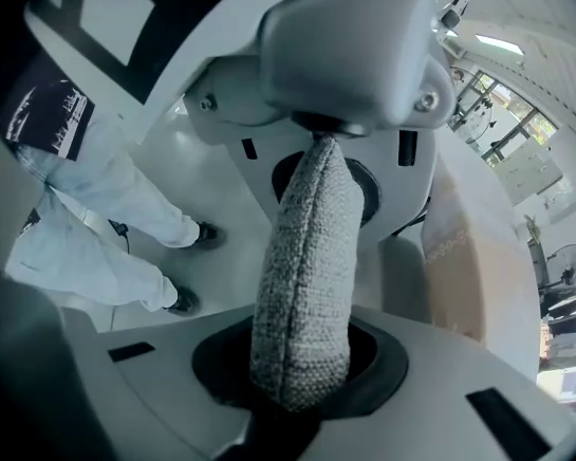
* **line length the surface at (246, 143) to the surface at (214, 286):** 0.86m
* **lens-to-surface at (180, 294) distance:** 0.70m
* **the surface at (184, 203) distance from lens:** 0.94m
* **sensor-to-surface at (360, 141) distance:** 0.07m
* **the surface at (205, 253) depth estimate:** 0.86m
